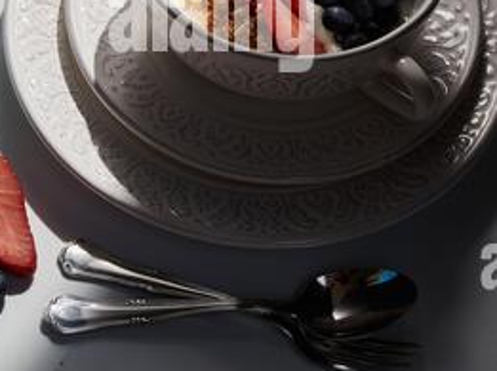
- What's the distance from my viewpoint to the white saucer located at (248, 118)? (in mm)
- 911 mm
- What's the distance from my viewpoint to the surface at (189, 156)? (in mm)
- 898 mm
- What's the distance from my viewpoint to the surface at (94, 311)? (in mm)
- 876 mm
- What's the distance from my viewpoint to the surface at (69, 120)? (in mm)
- 913 mm
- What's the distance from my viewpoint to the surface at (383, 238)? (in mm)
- 902 mm
